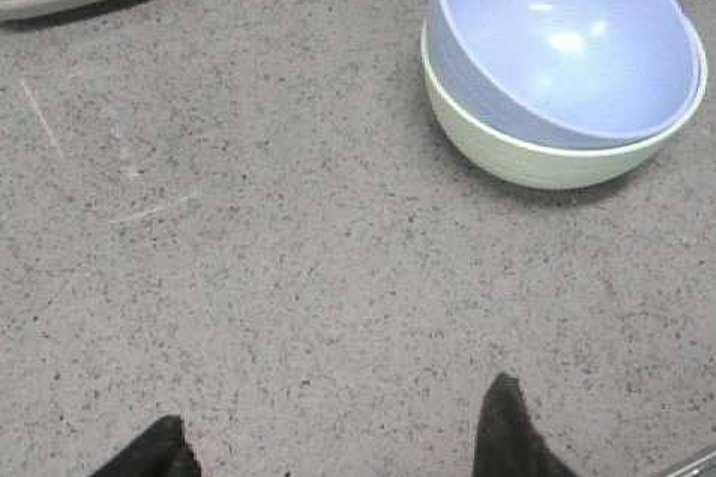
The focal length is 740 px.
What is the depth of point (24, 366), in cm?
32.7
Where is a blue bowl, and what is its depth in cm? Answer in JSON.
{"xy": [563, 63], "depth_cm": 40.2}
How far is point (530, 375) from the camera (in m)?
0.33
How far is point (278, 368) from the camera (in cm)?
32.8
